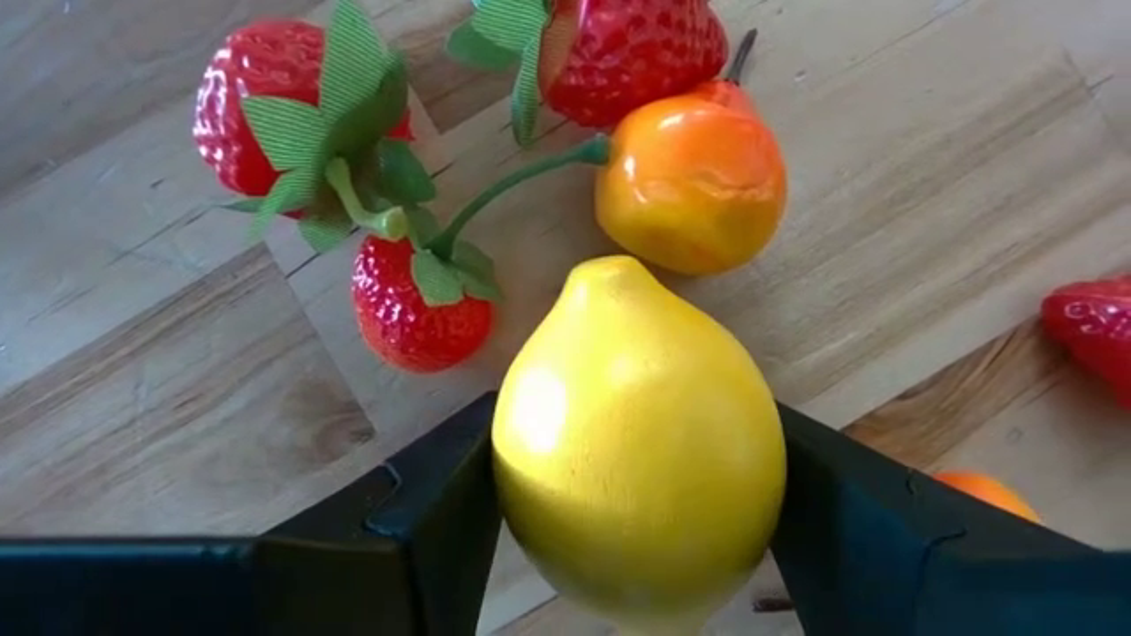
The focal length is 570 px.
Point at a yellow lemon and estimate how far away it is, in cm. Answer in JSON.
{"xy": [638, 439], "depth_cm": 6.8}
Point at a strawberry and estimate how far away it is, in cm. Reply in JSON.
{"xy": [1085, 310], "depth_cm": 10.0}
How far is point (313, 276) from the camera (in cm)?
10.9
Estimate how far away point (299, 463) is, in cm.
11.0
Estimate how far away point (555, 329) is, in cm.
7.8
